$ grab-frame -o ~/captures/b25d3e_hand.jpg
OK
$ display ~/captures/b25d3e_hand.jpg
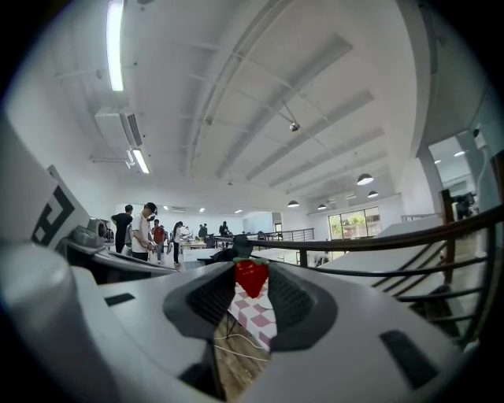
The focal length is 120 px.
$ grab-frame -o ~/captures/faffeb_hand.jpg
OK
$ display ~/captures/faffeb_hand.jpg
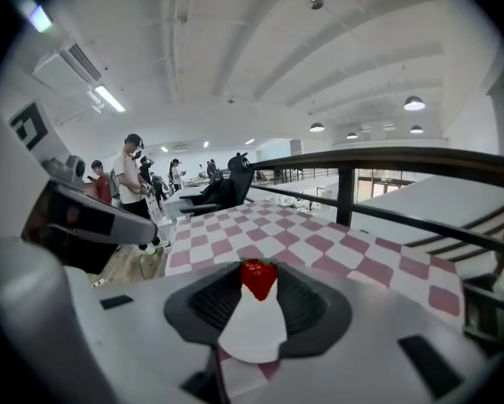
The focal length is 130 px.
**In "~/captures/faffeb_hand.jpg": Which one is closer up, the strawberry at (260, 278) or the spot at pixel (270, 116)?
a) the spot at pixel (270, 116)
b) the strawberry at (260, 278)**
b

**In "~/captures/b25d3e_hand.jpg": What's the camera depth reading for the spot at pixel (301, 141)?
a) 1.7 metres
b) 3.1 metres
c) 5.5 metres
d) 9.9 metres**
b

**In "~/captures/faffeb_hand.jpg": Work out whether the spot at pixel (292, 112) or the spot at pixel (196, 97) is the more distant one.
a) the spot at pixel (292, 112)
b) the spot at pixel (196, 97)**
a

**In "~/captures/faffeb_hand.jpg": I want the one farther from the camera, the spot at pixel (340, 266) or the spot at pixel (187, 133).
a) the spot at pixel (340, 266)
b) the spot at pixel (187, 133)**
b

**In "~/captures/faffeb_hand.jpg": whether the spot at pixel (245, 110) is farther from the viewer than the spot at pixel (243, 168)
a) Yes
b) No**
a

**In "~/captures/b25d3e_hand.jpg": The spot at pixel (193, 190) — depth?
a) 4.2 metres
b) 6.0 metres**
a

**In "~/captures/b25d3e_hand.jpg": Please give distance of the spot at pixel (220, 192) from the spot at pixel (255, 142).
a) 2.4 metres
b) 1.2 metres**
a

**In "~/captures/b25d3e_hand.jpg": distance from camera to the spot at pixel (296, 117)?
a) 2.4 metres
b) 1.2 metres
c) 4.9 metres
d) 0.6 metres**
a

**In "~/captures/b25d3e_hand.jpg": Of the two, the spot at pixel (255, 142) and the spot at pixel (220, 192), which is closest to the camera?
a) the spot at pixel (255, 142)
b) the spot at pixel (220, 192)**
a

